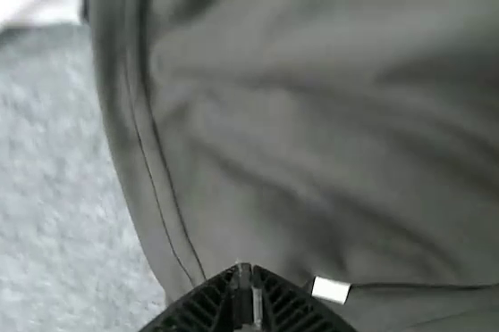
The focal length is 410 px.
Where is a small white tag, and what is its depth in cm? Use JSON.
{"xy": [330, 289], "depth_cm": 15.9}
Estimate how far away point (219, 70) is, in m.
0.15
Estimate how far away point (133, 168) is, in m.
0.16
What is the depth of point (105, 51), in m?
0.15
